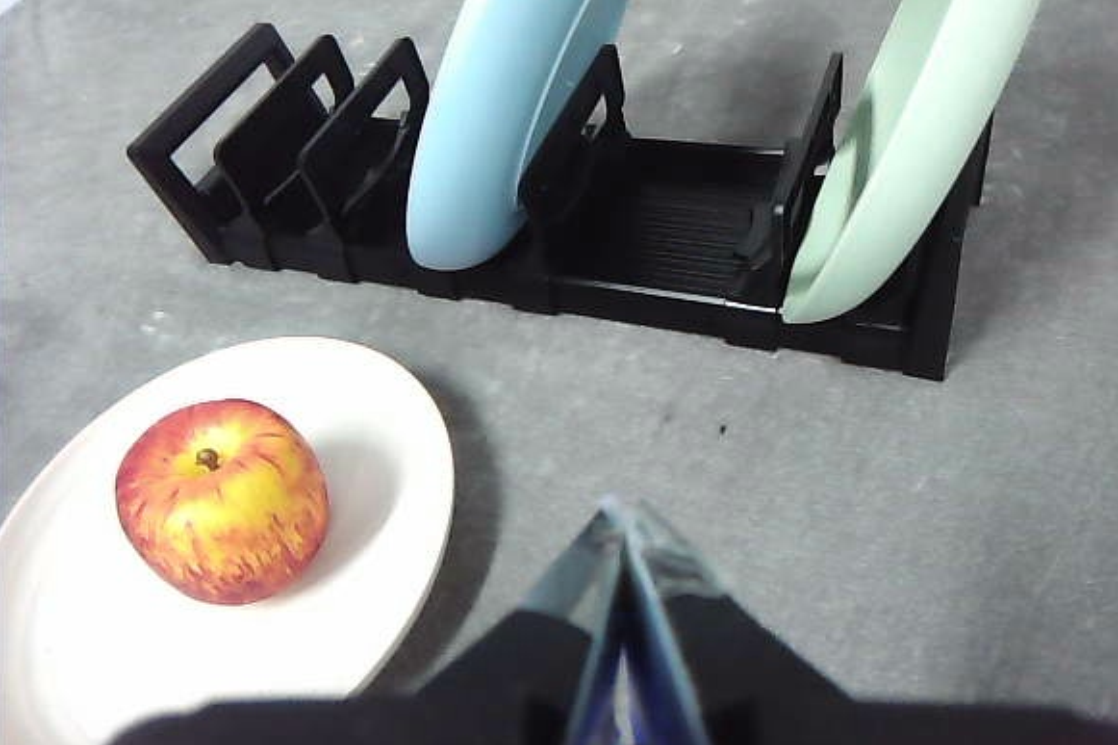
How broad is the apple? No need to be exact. around 3 in
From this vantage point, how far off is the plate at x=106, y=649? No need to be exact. around 13 in
